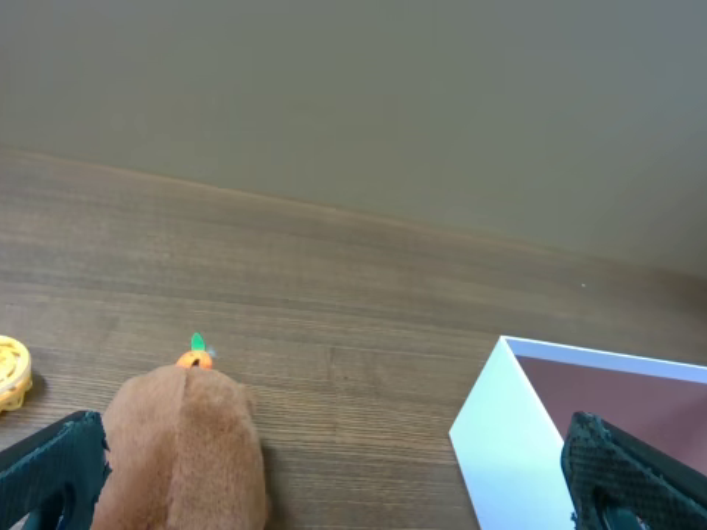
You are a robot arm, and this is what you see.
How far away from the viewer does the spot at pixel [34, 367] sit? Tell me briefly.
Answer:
It's about 0.290 metres away.
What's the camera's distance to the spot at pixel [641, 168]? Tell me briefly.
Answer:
Depth: 0.646 metres.
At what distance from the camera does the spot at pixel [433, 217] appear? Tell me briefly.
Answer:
Roughly 0.649 metres.
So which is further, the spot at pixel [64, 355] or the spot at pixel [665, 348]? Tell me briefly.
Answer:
The spot at pixel [665, 348], by depth.
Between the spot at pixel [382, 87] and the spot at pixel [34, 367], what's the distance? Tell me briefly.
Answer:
Straight line: 0.442 metres.
